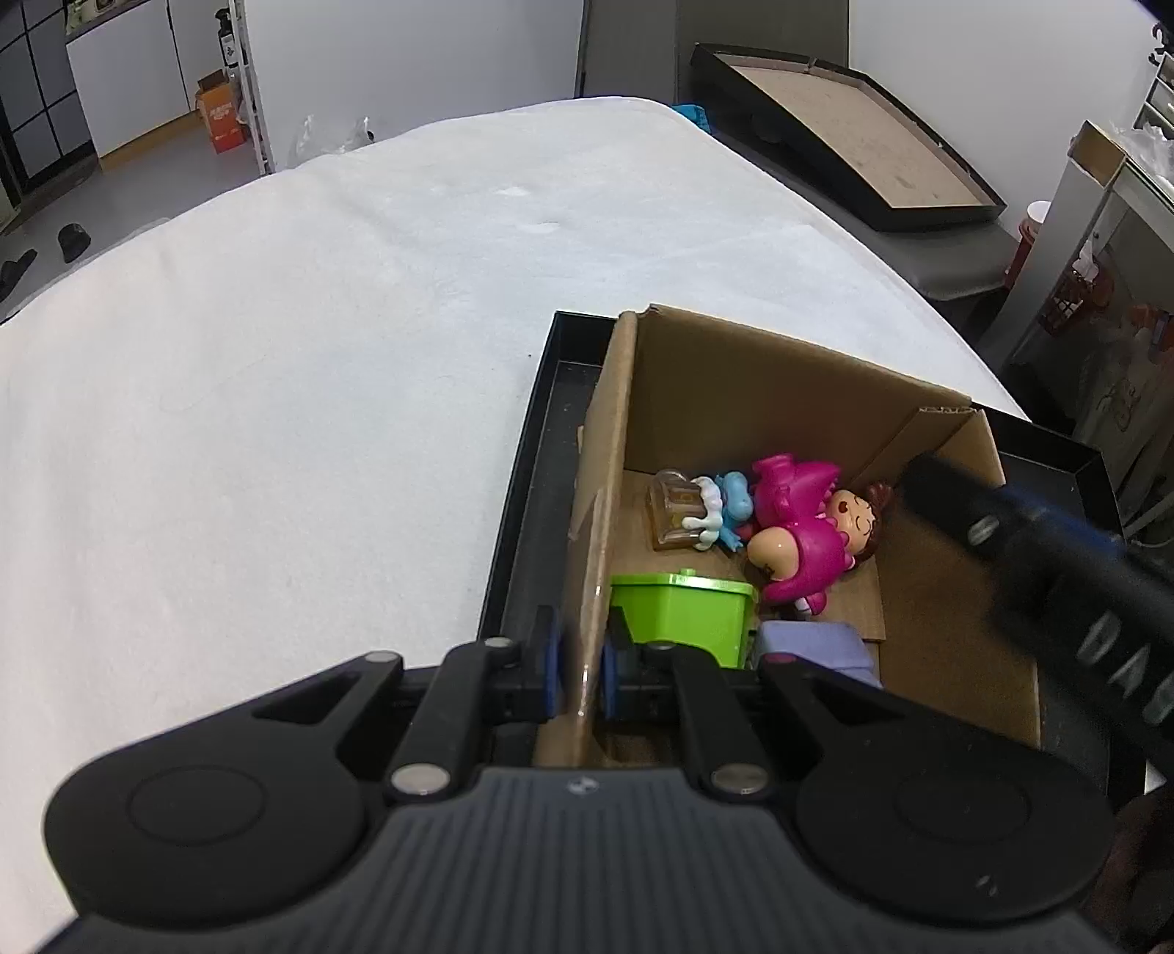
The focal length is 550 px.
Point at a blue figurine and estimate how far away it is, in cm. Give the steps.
Location: (735, 492)
Edge pixels: (732, 471), (738, 550)
Size in the image = √((738 - 732)² + (550 - 471)²) = 79 px
Physical size ≈ 3.2 cm
Depth = focal length × physical size / size in the image = 550 × 3.2 / 79 = 22.3 cm
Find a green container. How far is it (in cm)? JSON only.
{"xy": [687, 607], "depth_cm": 15.8}
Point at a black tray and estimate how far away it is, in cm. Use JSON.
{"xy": [853, 190], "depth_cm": 42.9}
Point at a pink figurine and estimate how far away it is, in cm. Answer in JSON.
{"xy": [817, 528], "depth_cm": 19.1}
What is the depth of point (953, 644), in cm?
16.3
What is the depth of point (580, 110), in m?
0.47
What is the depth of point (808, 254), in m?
0.36
